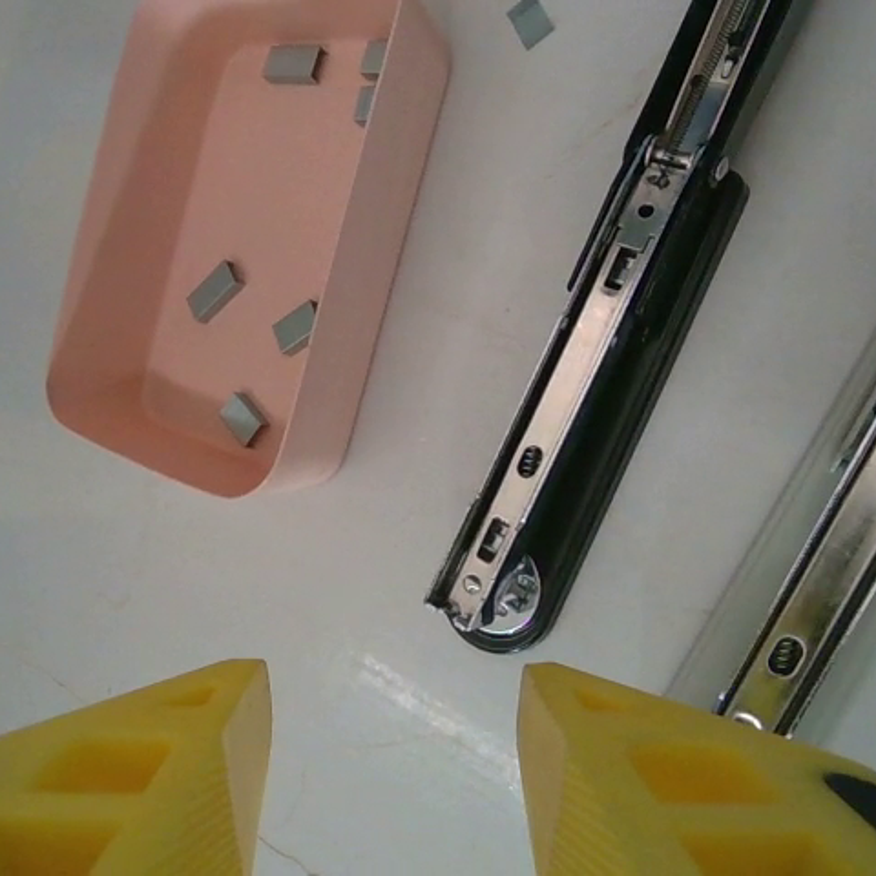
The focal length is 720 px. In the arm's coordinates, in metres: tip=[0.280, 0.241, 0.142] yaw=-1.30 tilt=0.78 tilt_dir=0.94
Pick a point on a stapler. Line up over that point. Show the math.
Stapler: at (608, 365)
Where the gripper would land: (628, 603)
Error right in the image ≈ 0.002 m
Error up in the image ≈ 0.064 m
Image right, in the arm's axes = (cos(yaw), sin(yaw)) = (cos(-1.30), sin(-1.30)) = (0.267, -0.964)
Image up, in the arm's axes = (-sin(yaw), cos(yaw)) = (0.964, 0.267)
Move = error right × image right + error up × image up = 0.002 × (0.267, -0.964) + 0.064 × (0.964, 0.267) = (0.062, 0.015) m
Target = tip + move = (0.280, 0.241) + (0.062, 0.015) = (0.342, 0.256) m
Distance to move = √(0.062² + 0.015²) = 0.064 m
Lined up already (within 0.02 m)? 0.064 ≥ 0.02, so no
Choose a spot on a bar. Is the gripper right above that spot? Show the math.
Bar: at (864, 511)
Where the gripper would land: (628, 603)
Error right in the image ≈ 0.057 m
Error up in the image ≈ 0.026 m
Image right, in the arm's axes = (cos(yaw), sin(yaw)) = (cos(-1.30), sin(-1.30)) = (0.267, -0.964)
Image up, in the arm's axes = (-sin(yaw), cos(yaw)) = (0.964, 0.267)
Move = error right × image right + error up × image up = 0.057 × (0.267, -0.964) + 0.026 × (0.964, 0.267) = (0.040, -0.048) m
Target = tip + move = (0.280, 0.241) + (0.040, -0.048) = (0.320, 0.193) m
Distance to move = √(0.040² + (-0.048)²) = 0.062 m
Lined up (within 0.02 m)? 0.062 ≥ 0.02, so no
